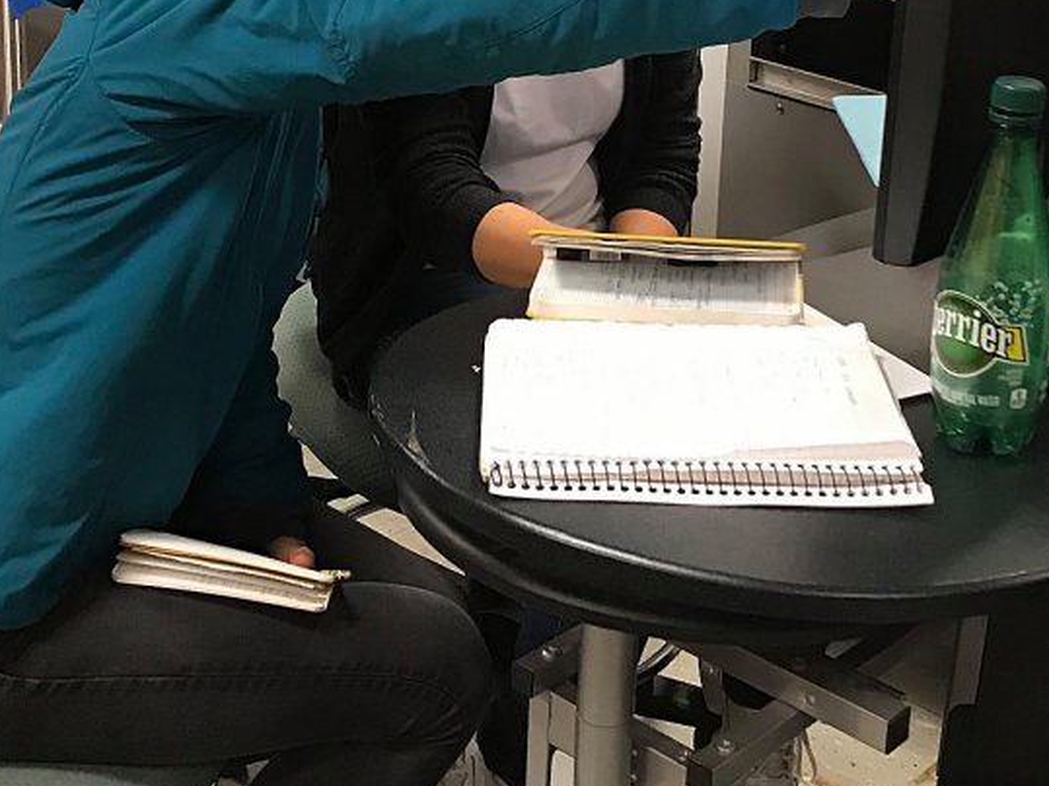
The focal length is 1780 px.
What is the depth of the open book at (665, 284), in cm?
120.1
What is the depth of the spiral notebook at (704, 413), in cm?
103.0
